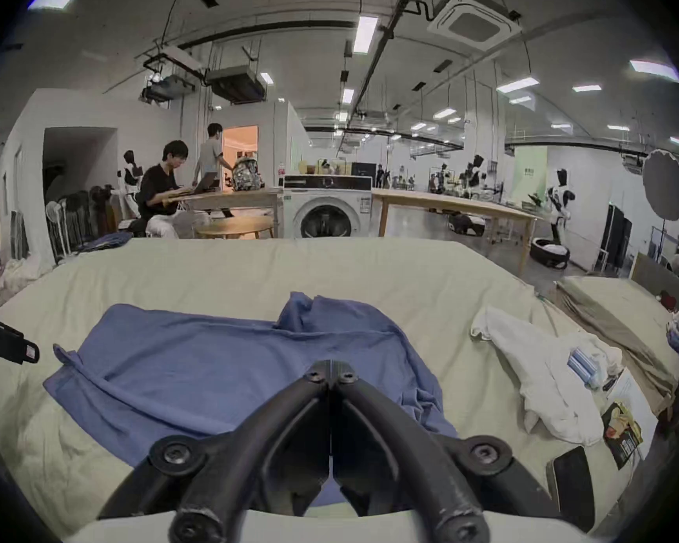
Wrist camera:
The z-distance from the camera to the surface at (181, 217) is 1.6 m.
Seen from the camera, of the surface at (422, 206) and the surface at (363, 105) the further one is the surface at (363, 105).
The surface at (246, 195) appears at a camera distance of 1.5 m.
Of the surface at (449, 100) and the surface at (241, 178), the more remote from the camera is the surface at (449, 100).
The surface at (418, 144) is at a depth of 7.1 m.
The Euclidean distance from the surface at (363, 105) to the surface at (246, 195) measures 8.4 m.
